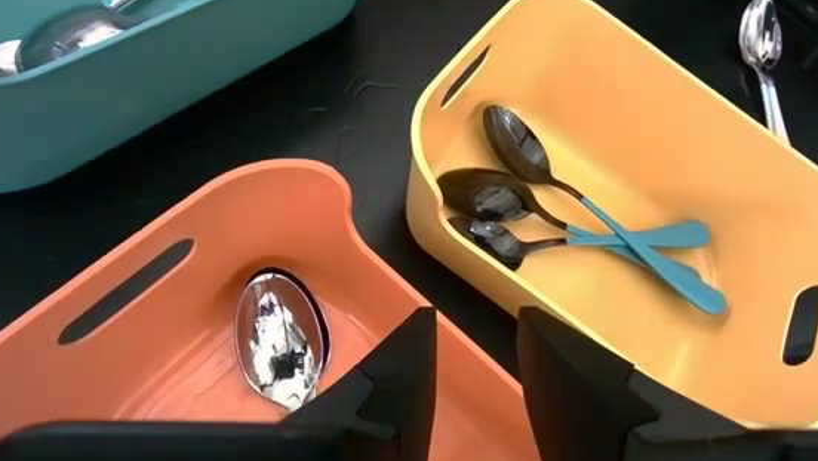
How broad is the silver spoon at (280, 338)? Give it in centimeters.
Roughly 3.6 cm.
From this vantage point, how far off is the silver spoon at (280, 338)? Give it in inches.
Roughly 7.7 in.
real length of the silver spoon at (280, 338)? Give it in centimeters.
Roughly 5.4 cm.
